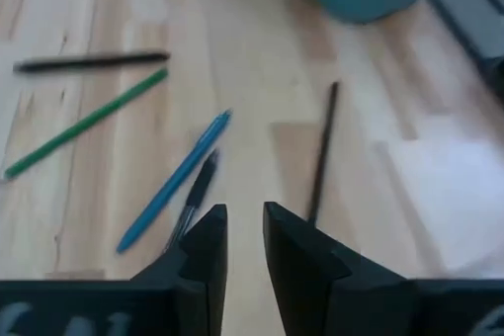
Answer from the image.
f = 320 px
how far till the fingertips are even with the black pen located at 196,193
0.120 m
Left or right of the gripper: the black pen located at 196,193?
Left
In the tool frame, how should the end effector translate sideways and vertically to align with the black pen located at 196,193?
0.024 m left, 0.049 m down
